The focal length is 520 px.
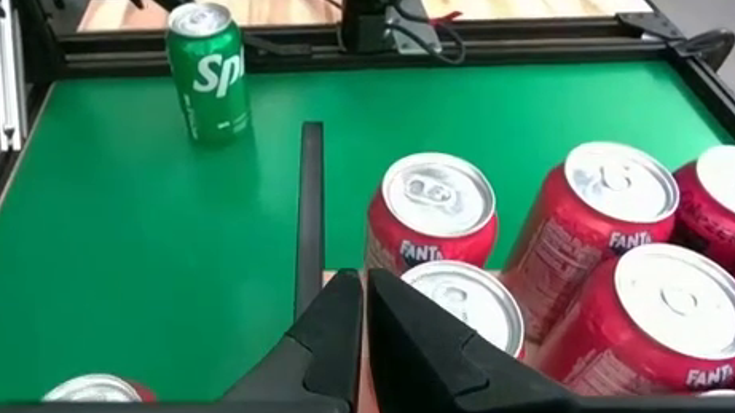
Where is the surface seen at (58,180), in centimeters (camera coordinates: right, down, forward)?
(-29.0, -2.4, 46.0)

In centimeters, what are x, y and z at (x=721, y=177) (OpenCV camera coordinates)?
(17.5, -1.4, 27.1)

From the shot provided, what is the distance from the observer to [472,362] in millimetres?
68

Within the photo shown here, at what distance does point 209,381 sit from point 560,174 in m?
0.262

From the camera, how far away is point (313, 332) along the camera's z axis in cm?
7.4

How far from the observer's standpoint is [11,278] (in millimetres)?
390

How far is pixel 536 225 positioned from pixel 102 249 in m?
0.338

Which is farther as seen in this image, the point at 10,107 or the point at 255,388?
the point at 10,107

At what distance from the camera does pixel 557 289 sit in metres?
0.286

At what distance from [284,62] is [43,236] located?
12.12 inches

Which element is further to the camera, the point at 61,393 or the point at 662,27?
the point at 662,27

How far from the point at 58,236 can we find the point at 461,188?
13.84 inches

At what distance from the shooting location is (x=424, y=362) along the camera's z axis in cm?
6.9

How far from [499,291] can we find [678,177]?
0.132m

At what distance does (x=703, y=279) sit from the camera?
235 mm

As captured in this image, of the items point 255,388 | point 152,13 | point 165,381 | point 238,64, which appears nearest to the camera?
point 255,388

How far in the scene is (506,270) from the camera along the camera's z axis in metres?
0.336

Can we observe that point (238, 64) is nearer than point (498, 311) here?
No

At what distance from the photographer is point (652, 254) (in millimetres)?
241

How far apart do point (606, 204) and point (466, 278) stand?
8.7 centimetres

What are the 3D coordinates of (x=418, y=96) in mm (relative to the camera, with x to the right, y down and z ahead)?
(54, -119, 569)

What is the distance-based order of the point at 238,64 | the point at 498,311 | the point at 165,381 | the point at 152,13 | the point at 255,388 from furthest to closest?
the point at 152,13 → the point at 238,64 → the point at 165,381 → the point at 498,311 → the point at 255,388

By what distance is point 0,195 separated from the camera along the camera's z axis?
17.50 inches
